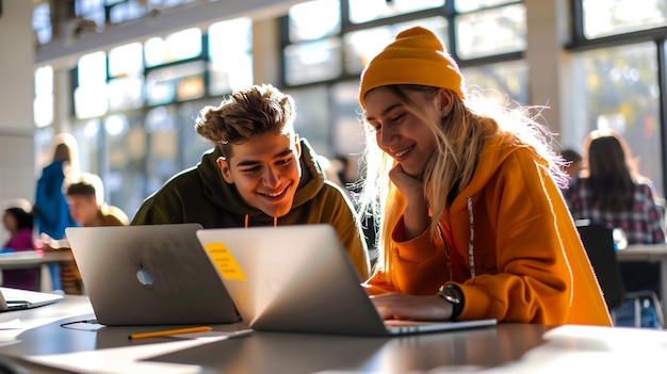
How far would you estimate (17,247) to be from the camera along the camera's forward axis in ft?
20.1

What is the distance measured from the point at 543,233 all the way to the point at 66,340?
79 cm

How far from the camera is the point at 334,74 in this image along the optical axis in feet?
26.9

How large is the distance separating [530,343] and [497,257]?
0.50 m

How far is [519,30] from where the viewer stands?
271 inches

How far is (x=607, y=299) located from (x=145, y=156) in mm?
8038

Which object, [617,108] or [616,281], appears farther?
[617,108]

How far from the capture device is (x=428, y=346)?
107 cm

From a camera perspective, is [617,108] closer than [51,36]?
Yes

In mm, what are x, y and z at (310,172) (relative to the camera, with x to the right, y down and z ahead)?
(-59, -39, 2178)

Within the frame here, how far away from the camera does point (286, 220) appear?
2.14 m

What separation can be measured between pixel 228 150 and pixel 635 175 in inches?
118

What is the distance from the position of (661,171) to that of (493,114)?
5.15 m

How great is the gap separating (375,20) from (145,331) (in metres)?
6.70

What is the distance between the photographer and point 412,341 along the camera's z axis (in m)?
1.11

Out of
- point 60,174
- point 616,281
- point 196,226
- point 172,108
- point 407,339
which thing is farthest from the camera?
point 172,108

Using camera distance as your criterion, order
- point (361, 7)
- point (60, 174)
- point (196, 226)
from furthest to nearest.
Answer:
point (361, 7)
point (60, 174)
point (196, 226)

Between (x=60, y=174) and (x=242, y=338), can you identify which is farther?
(x=60, y=174)

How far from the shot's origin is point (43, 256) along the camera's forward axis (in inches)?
180

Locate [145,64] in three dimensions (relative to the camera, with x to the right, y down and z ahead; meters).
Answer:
(-2.24, -1.46, 10.03)

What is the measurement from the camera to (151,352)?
44.9 inches

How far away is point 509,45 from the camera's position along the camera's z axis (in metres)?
6.96

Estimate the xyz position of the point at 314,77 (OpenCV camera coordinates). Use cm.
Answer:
(-18, -109, 836)
